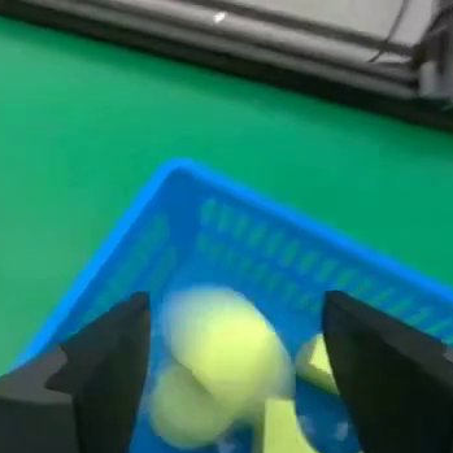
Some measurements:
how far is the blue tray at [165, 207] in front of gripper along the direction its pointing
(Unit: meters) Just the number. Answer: 0.047
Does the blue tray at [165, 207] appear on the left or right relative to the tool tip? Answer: left
